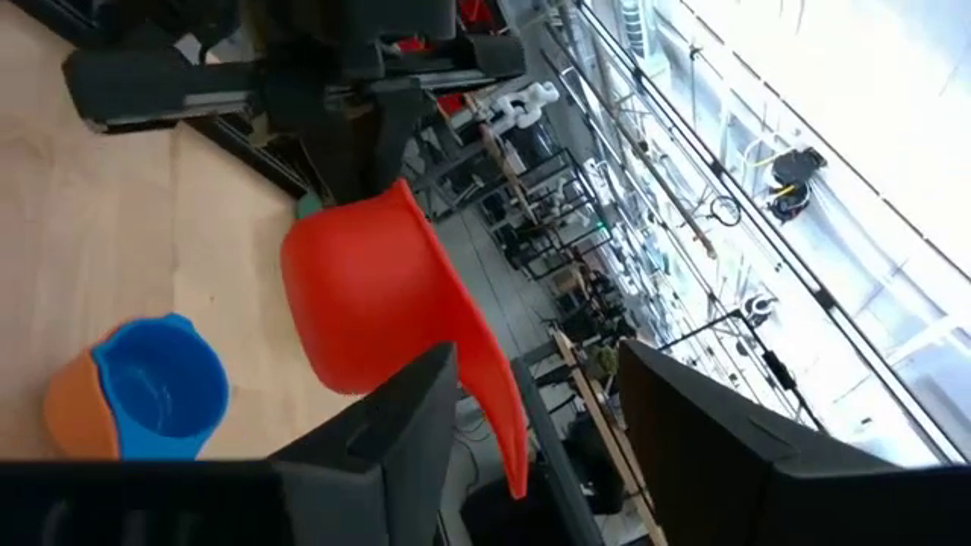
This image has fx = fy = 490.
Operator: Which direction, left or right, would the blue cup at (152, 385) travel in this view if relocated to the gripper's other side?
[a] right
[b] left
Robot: a
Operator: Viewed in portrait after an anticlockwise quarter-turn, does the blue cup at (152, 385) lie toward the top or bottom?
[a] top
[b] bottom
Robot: b
